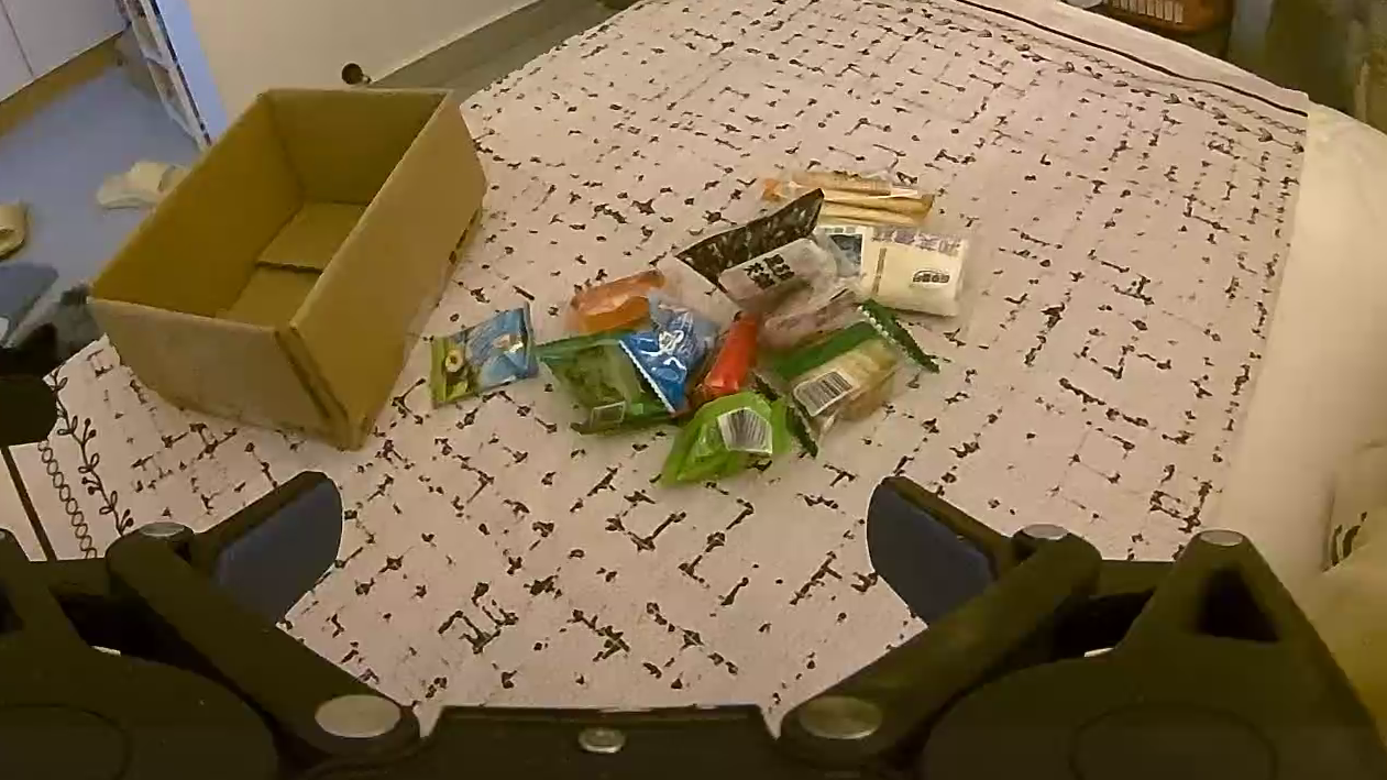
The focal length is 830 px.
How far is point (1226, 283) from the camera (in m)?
0.365
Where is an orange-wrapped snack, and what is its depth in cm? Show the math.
Location: (618, 304)
Endpoints: (567, 318), (648, 297)
Size in the image = √((648 - 567)² + (318 - 297)²) = 84 px
Physical size ≈ 4.4 cm
Distance = focal length · physical size / size in the image = 830 · 4.4 / 84 = 43.5 cm
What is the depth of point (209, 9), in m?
1.297
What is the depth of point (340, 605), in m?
0.340
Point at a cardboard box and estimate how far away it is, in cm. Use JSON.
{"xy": [282, 284], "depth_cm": 51.5}
